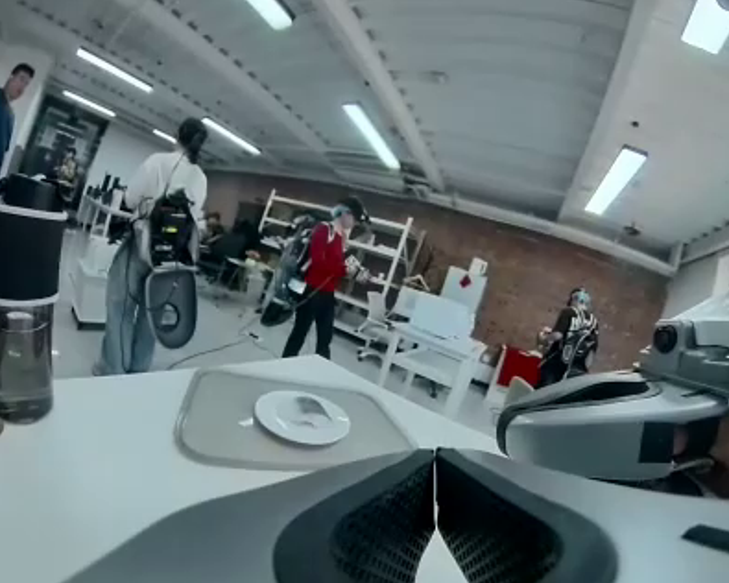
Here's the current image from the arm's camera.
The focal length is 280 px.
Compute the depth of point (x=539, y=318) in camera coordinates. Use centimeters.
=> Somewhere near 348.5 centimeters.
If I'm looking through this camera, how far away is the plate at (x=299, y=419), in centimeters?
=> Its depth is about 43.8 centimeters.
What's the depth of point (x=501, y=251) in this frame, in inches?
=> Around 151.6 inches.
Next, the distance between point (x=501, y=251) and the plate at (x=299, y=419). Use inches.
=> I'd say 161.9 inches.
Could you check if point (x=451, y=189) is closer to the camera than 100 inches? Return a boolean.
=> false
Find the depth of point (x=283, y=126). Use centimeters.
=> About 426.5 centimeters from the camera.
